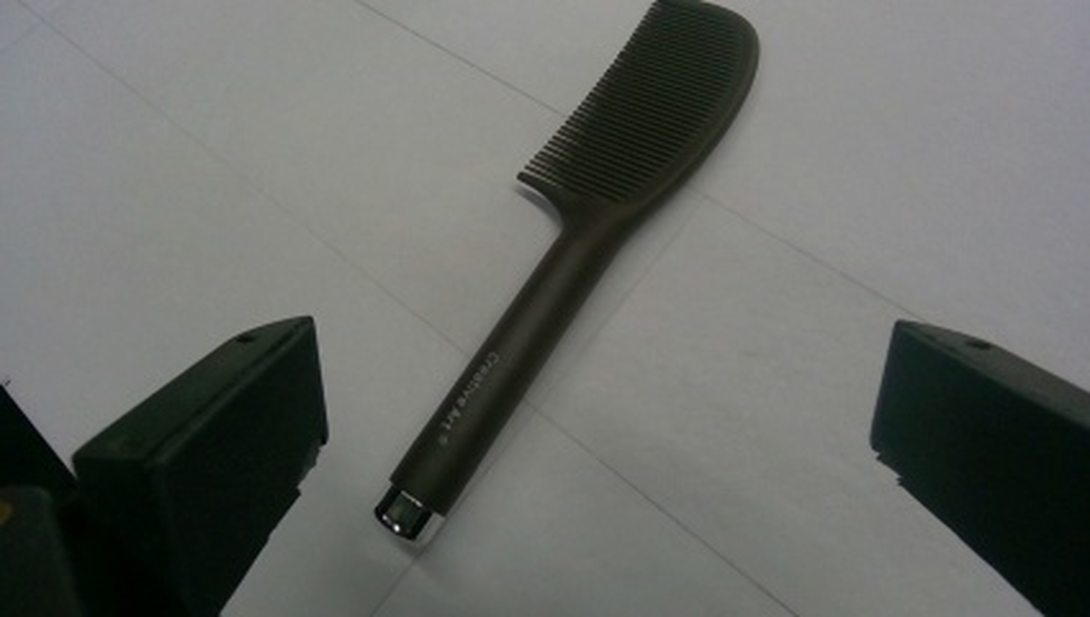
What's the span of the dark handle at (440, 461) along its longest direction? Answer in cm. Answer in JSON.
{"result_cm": 9.9}
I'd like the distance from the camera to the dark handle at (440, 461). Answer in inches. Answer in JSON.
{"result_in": 5.9}
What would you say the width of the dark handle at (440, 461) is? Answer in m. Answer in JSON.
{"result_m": 0.017}
